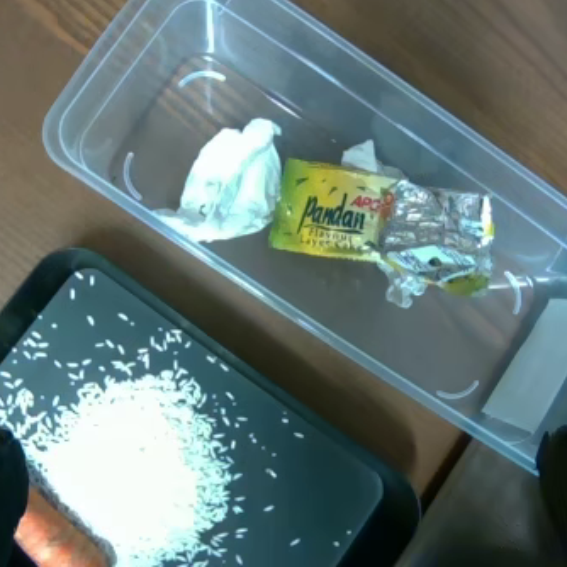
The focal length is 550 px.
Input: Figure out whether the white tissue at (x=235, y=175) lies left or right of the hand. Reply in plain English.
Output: With respect to the fingers, the white tissue at (x=235, y=175) is located on the left.
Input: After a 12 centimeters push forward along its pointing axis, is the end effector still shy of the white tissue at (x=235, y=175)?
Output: yes
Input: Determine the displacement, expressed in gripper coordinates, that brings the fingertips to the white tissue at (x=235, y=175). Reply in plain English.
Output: Measured from the fingertips in the end effector's frame, the white tissue at (x=235, y=175) lies 2.6 centimeters to the left, 2.6 centimeters down and 24.5 centimeters forward.
